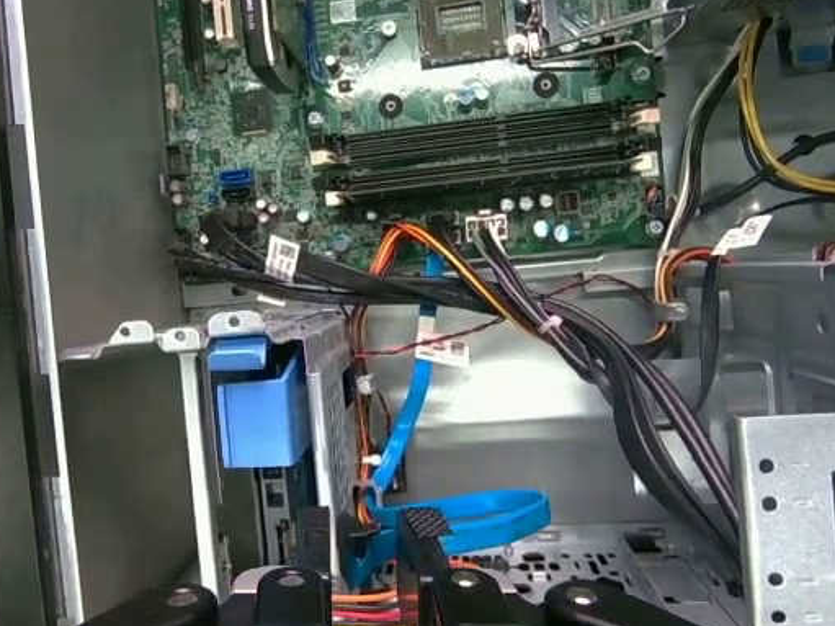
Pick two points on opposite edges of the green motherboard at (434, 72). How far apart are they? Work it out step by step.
Physical size ≈ 24.5 cm
Endpoints: (163, 80), (657, 66)
Size in pixels = √((657 − 163)² + (80 − 66)²) = 494 px
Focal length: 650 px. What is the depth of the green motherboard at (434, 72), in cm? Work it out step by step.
Depth = focal length × physical size ÷ size in pixels = 650 × 24.5 ÷ 494 = 32.2 cm
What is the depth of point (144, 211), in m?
0.31
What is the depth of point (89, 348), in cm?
21.3
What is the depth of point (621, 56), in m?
0.30
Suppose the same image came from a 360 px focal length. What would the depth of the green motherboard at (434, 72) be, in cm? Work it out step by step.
Depth = focal length × physical size ÷ size in pixels = 360 × 24.5 ÷ 494 = 17.9 cm
